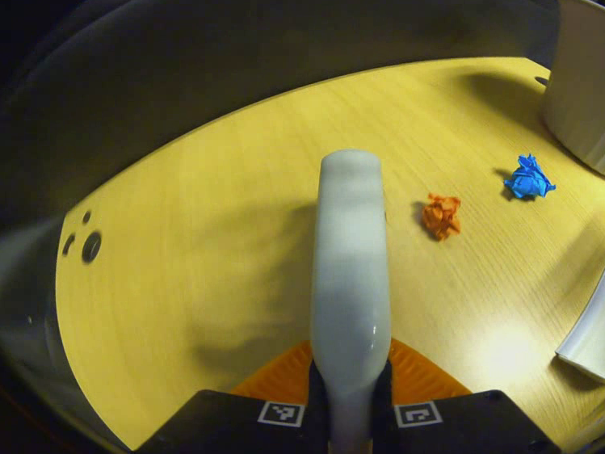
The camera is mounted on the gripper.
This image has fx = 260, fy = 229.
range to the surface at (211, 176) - 10.5 inches
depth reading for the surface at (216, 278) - 8.3 inches
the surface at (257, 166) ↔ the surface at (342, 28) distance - 8.7 inches
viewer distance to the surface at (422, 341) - 5.9 inches
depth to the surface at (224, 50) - 8.5 inches
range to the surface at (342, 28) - 8.8 inches
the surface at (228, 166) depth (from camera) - 10.6 inches
